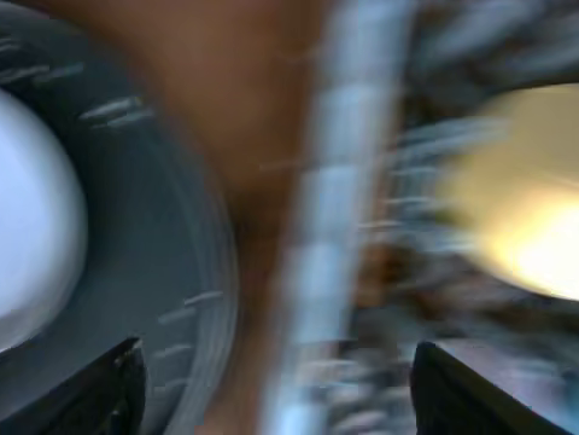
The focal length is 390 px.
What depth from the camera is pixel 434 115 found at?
0.812ft

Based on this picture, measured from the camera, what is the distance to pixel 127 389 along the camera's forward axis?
0.08 m

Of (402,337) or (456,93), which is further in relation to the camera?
(402,337)

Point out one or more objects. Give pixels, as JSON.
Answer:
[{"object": "yellow bowl", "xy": [571, 230]}]

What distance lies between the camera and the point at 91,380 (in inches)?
2.72

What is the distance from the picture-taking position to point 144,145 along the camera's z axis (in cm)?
26.4

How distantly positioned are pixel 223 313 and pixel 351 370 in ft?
0.32

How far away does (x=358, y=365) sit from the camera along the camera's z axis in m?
0.27

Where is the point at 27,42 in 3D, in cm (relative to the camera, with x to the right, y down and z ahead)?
(-17.3, -11.5, 25.1)

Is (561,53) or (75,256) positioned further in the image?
(75,256)

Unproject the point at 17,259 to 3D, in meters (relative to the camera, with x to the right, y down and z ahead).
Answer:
(-0.192, 0.029, 0.268)

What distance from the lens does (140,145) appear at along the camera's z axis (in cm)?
26.4

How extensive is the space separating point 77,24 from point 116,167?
99mm

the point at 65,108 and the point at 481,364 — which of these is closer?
the point at 481,364

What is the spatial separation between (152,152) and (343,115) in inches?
5.27

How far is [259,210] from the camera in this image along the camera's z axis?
27.5 cm

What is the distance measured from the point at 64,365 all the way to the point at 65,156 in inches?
5.94

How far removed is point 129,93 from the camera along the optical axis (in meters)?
0.26
